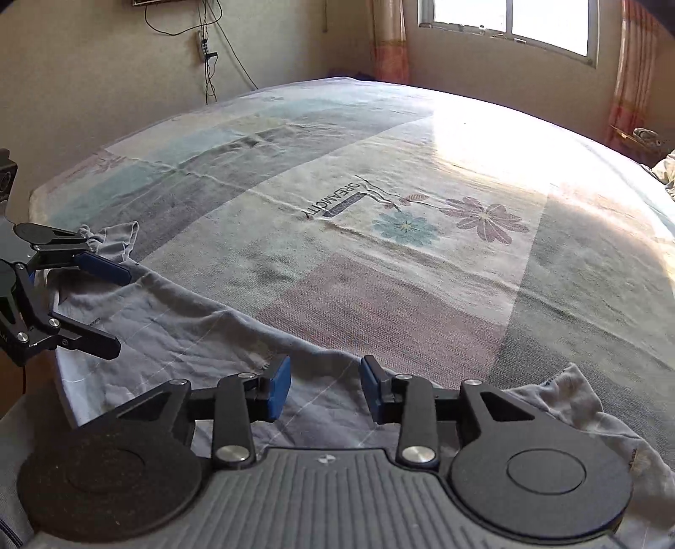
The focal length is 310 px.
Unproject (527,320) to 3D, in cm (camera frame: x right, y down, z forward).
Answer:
(16.7, 2.5, 22.2)

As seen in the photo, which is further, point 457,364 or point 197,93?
point 197,93

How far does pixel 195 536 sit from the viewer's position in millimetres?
34

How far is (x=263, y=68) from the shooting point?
1737 millimetres

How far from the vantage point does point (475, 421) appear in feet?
0.221

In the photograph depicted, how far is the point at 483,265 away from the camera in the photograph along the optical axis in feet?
0.909

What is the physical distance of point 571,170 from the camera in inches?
19.07

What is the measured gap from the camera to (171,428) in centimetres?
6.0

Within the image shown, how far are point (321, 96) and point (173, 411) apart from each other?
1.114 metres

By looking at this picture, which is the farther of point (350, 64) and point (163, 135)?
point (350, 64)

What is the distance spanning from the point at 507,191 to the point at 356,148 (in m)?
0.263

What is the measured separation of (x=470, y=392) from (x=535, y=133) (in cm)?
98.0

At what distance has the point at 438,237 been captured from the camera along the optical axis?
311mm

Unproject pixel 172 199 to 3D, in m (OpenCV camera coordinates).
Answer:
(-0.226, -0.132, 0.405)

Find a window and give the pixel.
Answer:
(511, 21)

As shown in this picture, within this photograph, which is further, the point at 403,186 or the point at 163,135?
the point at 163,135

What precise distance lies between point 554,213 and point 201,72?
1.925 metres

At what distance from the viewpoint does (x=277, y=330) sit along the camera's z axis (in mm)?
219
